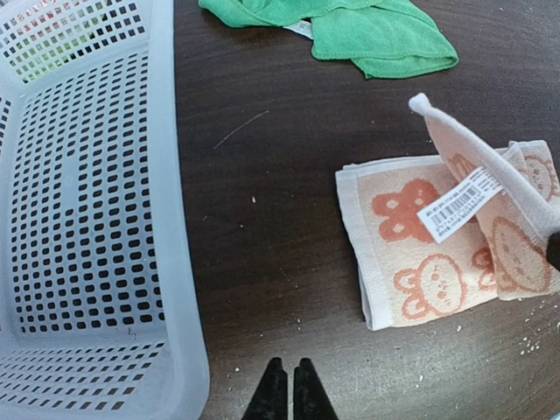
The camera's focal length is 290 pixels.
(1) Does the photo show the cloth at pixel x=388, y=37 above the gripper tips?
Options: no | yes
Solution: yes
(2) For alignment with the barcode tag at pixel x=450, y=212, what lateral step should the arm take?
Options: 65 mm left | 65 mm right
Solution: 65 mm right
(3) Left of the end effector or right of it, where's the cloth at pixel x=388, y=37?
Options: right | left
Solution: right
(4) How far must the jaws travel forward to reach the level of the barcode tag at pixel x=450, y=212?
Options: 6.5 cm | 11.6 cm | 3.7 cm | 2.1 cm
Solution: 3.7 cm
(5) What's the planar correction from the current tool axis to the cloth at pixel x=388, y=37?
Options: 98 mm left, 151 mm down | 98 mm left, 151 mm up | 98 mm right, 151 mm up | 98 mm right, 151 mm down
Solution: 98 mm right, 151 mm up
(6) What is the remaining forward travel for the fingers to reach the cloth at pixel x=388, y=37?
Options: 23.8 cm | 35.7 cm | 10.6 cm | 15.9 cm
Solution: 23.8 cm
